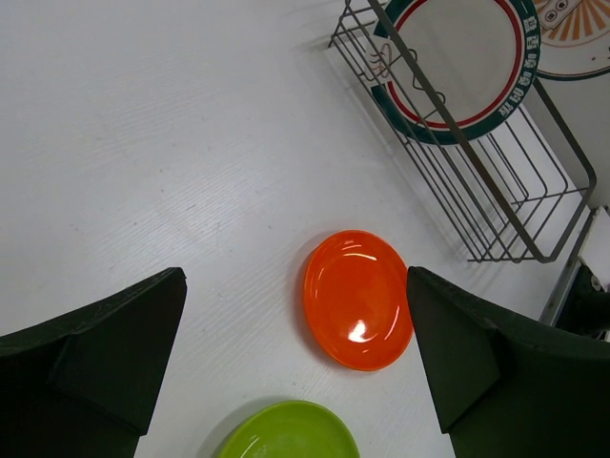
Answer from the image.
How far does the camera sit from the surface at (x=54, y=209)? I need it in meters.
The surface at (x=54, y=209) sits about 0.297 meters away.
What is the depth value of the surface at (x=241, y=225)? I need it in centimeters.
Roughly 37.3 centimeters from the viewpoint.
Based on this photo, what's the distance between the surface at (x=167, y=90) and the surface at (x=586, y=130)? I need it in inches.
Around 31.4 inches, point to point.
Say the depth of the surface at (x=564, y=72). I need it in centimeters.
Roughly 71.7 centimeters from the viewpoint.
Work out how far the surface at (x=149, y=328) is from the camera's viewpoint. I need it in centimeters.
Estimated at 11.8 centimeters.
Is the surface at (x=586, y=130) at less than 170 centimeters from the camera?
yep
